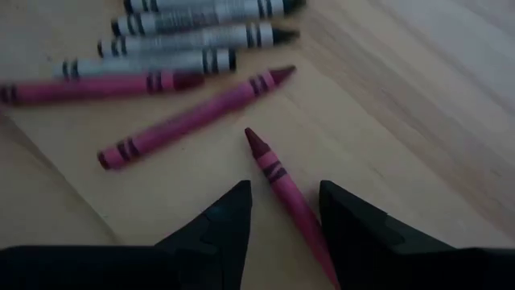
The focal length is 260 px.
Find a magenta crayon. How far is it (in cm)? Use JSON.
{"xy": [165, 132], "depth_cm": 10.0}
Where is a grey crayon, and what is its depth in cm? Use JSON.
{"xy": [206, 61], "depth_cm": 10.5}
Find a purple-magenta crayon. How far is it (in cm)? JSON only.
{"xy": [106, 87], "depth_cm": 10.4}
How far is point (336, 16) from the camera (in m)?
0.12
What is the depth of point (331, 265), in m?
0.09
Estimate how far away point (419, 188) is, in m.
0.10
